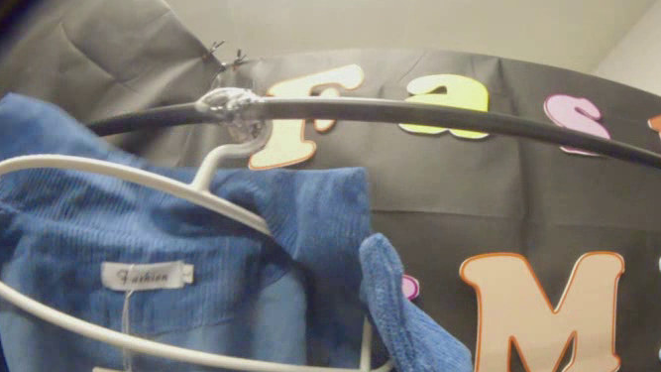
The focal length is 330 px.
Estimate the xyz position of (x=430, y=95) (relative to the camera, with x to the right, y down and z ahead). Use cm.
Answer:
(23.2, -26.4, 73.8)

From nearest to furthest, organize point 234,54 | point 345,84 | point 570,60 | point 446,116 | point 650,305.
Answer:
1. point 446,116
2. point 650,305
3. point 345,84
4. point 234,54
5. point 570,60

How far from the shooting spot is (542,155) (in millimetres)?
596

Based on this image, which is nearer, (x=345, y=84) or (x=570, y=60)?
(x=345, y=84)

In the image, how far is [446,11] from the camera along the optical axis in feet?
5.518

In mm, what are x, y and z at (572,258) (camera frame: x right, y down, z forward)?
(444, 139, 444)

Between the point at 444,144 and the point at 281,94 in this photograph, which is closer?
the point at 444,144

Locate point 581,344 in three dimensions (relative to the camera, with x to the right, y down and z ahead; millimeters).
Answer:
(432, 310, 357)

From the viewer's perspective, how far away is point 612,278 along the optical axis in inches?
15.60

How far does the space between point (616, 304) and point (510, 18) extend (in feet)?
6.755

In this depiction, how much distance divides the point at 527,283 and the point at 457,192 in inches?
9.31

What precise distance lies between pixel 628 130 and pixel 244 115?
96.3 cm

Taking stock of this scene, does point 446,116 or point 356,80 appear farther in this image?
point 356,80

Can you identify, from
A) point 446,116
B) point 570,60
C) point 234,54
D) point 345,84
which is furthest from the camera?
point 570,60

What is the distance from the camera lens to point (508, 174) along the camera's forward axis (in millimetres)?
577

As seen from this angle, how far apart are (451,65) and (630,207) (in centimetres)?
64.6

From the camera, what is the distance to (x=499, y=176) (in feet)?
1.894

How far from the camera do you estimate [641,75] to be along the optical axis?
1214 millimetres

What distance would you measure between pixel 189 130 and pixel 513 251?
846 millimetres

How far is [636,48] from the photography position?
3.985 feet

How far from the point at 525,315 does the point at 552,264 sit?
125 millimetres

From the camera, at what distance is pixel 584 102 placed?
669 millimetres

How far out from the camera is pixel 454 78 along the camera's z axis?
0.763 m
